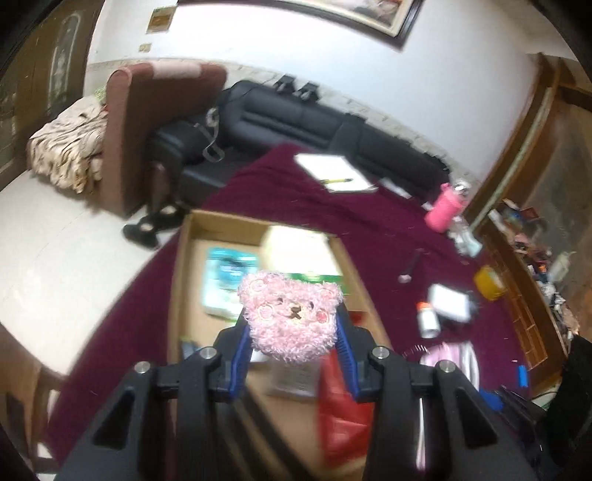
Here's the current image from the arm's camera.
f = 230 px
Depth to the spot at [312, 355], please. I'd say 9.6 cm.
How do the spot at [370, 208] and the spot at [150, 268] compare, which is closer to the camera? The spot at [150, 268], I think.
In this picture, how far from the camera is the spot at [114, 239]? That's 102.4 cm.
What's the distance to the spot at [346, 74] from the camera position? I'd say 125.9 cm.
How far is the spot at [150, 268] away from the spot at [114, 239]? The distance is about 120.6 cm.
Out of the spot at [331, 128] and the spot at [172, 310], which is closer in? The closer one is the spot at [172, 310].
distance the spot at [370, 208] and the spot at [172, 310] approx 50.0 cm
